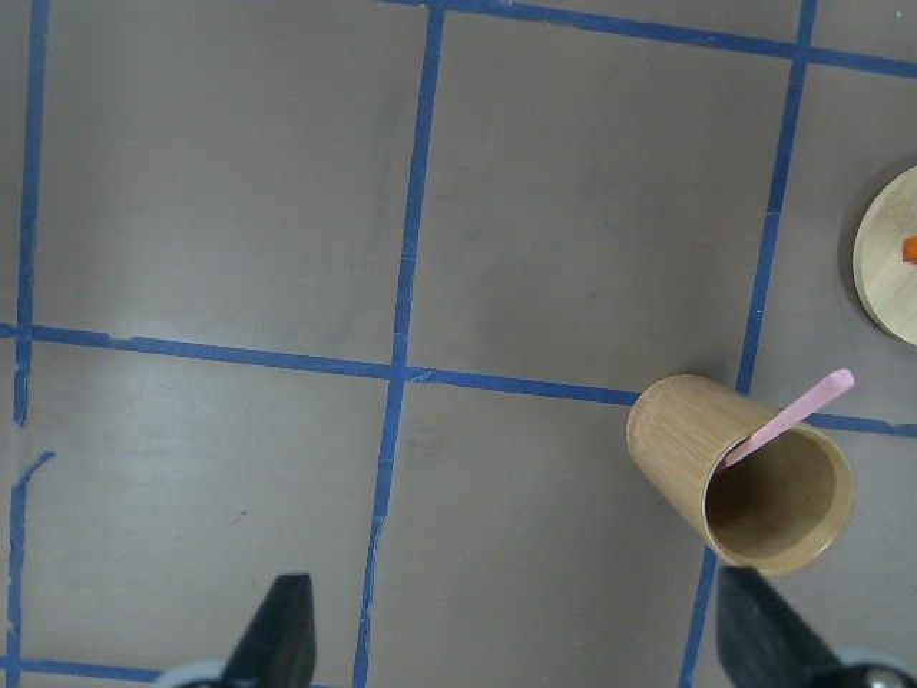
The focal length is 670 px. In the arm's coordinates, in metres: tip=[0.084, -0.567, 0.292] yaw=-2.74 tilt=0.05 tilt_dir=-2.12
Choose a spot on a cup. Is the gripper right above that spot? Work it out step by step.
Cup: pixel (768, 512)
Spot straight below the gripper: (462, 394)
Error right in the picture ≈ 0.176 m
Error up in the picture ≈ -0.065 m
Picture right, in the arm's axes = (cos(yaw), sin(yaw)) = (cos(-2.74), sin(-2.74)) = (-0.920, -0.391)
Picture up, in the arm's axes = (-sin(yaw), cos(yaw)) = (0.391, -0.920)
Move = error right * picture right + error up * picture up = 0.176 * (-0.920, -0.391) + (-0.065) * (0.391, -0.920) = (-0.187, -0.009) m
Goal = tip + move = (0.084, -0.567) + (-0.187, -0.009) = (-0.103, -0.576) m
Length of the move = sqrt((-0.187)^2 + (-0.009)^2) = 0.187 m
Lined up (within 0.02 m)? 0.187 >= 0.02, so no
